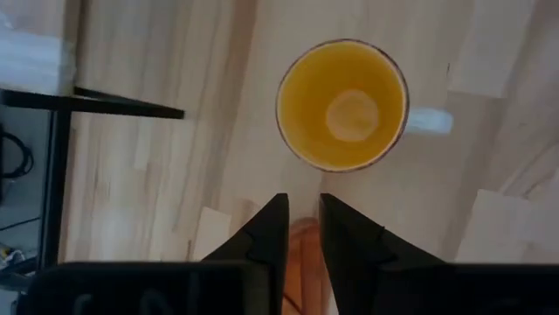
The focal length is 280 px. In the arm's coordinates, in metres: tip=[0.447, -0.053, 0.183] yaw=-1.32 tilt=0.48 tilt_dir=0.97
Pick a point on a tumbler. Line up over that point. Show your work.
Tumbler: at (344, 109)
Spot straight below the gripper: (352, 179)
Error right in the picture: about 0.000 m
Error up in the picture: about 0.060 m
Picture right, in the arm's axes = (cos(yaw), sin(yaw)) = (cos(-1.32), sin(-1.32)) = (0.248, -0.969)
Picture up, in the arm's axes = (-sin(yaw), cos(yaw)) = (0.969, 0.248)
Move = error right * picture right + error up * picture up = 0.000 * (0.248, -0.969) + 0.060 * (0.969, 0.248) = (0.058, 0.015) m
Target = tip + move = (0.447, -0.053) + (0.058, 0.015) = (0.505, -0.038) m
Distance to move = sqrt(0.058^2 + 0.015^2) = 0.060 m
Already lined up (within 0.02 m)? 0.060 >= 0.02, so no
